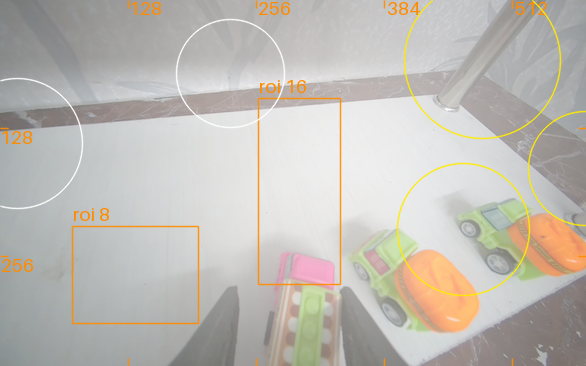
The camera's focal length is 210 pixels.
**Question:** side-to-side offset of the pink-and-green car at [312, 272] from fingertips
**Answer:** 10 millimetres right

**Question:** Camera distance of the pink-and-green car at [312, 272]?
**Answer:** roughly 91 millimetres

